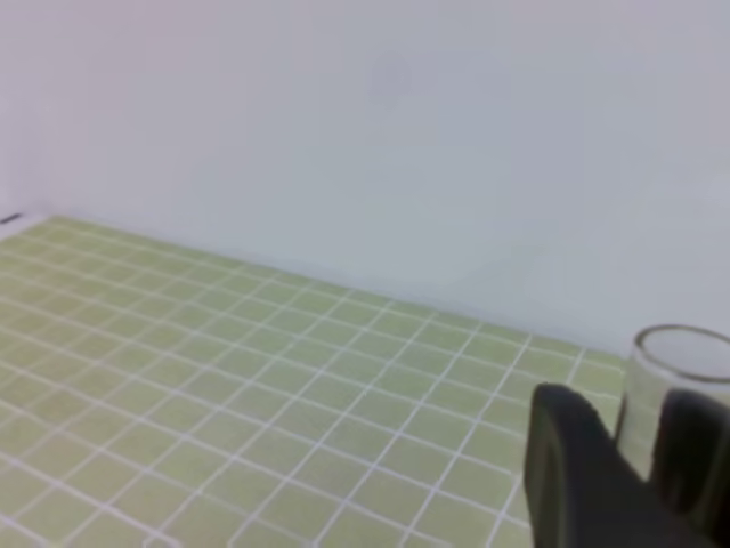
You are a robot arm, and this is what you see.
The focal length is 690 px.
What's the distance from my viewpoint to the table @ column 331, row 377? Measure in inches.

23.5

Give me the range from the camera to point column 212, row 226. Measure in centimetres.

81.0

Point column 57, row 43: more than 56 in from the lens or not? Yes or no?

No

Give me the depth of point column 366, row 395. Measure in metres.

0.572

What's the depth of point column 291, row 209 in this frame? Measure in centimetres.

73.7

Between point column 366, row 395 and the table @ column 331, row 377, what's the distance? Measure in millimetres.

41

